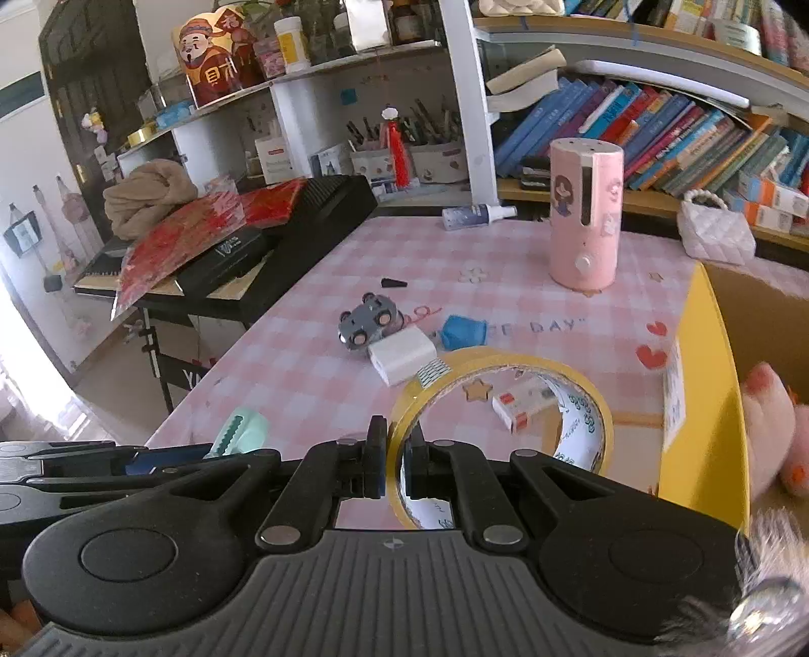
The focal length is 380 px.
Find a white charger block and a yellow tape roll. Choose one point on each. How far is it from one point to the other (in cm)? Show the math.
White charger block: pixel (397, 357), depth: about 32.8 cm
Yellow tape roll: pixel (464, 363), depth: about 11.3 cm
Gap in the image plane: about 1.9 cm
Depth gap = 32.8 - 11.3 = 21.5 cm
Distance = sqrt(gap in the image plane^2 + depth gap^2) = sqrt(1.9^2 + 21.5^2) = 21.6 cm
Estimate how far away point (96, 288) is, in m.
0.759
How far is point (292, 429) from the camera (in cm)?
31.7
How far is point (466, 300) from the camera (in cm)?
41.6
